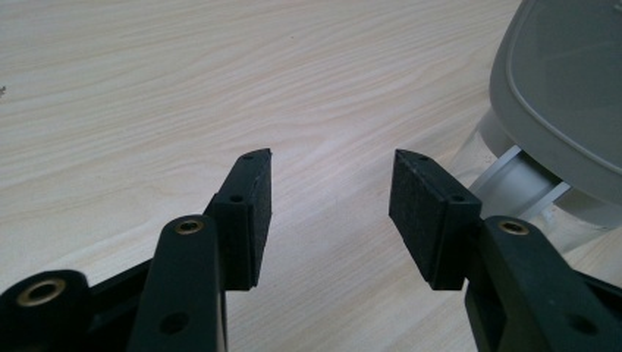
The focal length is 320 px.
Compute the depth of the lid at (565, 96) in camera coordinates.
9.9 centimetres
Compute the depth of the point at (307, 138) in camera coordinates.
23.3 centimetres
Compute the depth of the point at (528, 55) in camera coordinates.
10.2 centimetres
